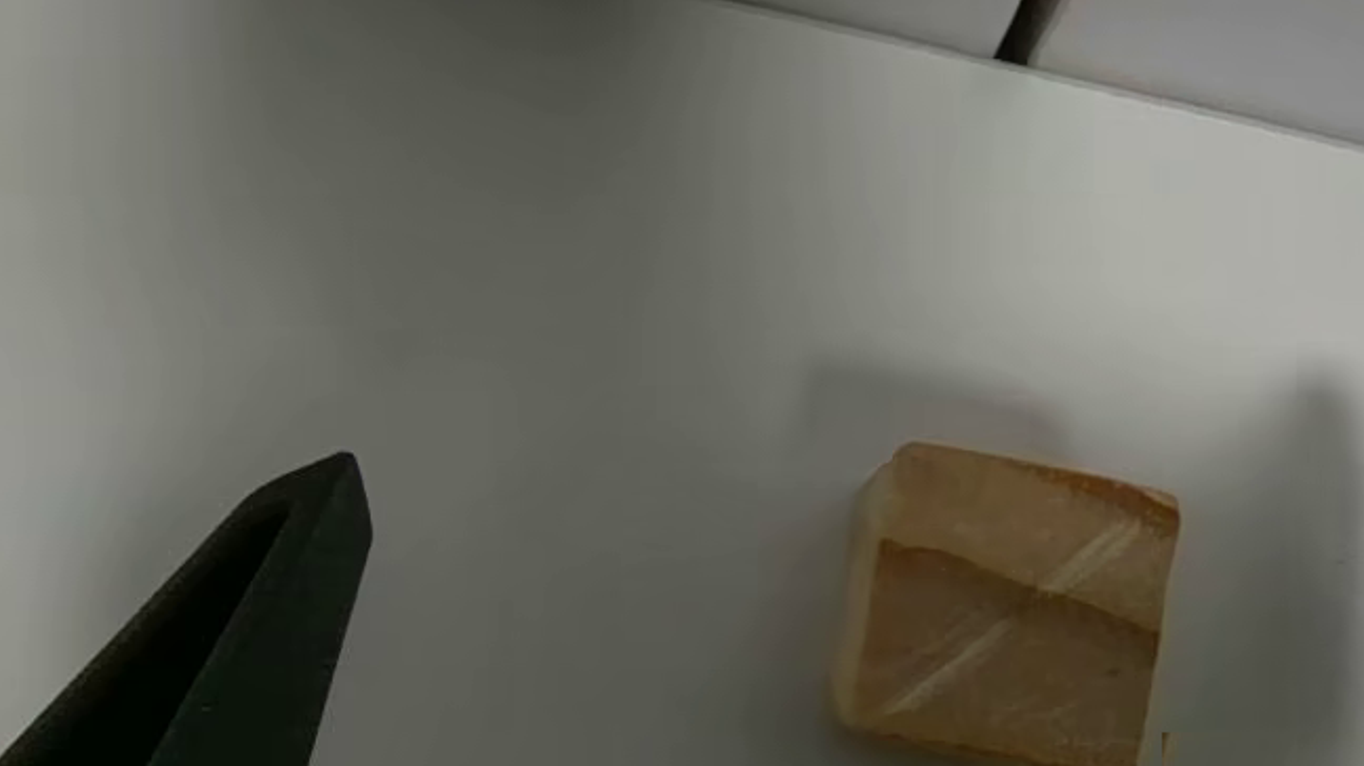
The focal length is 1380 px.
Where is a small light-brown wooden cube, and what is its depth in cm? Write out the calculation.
Pixel: (1015, 550)
Endpoints: (977, 756), (1030, 464)
Span in the image = sqrt((1030 - 977)^2 + (756 - 464)^2) = 297 px
Real span ≈ 2.8 cm
Distance from the camera = focal length * real span / span in the image = 1380 * 2.8 / 297 = 13.0 cm
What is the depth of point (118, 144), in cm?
15.7
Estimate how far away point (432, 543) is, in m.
0.153
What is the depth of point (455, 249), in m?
0.158
